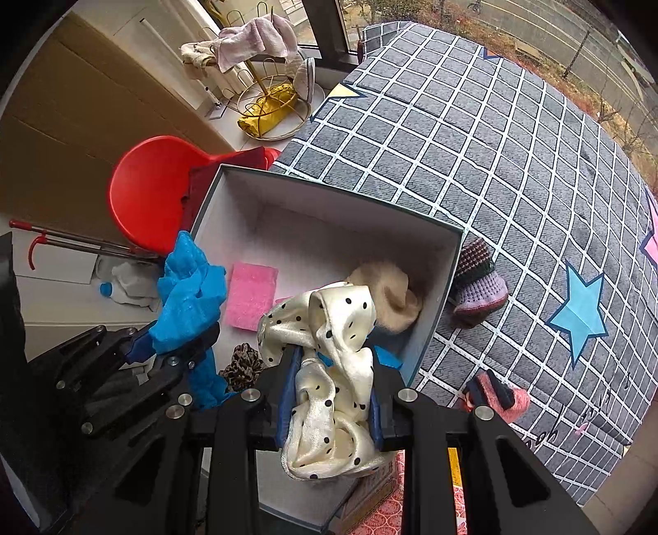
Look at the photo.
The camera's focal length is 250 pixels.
1. Is the spot at pixel (x=401, y=239) more in the foreground than the spot at pixel (x=304, y=210)?
Yes.
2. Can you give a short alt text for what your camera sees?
A gripper holds a cream fabric item with dark spots over an open grey box, next to a surface covered in grey checked fabric.
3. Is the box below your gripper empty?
No, there are items in it.
4. Estimate depth: the spot at pixel (x=322, y=417). Use mm. Just the number.
85
5. hey which is further back, the spot at pixel (x=273, y=393) or the grey checked blanket near (x=473, y=136)
grey checked blanket near (x=473, y=136)
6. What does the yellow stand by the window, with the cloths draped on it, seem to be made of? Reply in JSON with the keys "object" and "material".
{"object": "yellow stand", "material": "metal wire"}
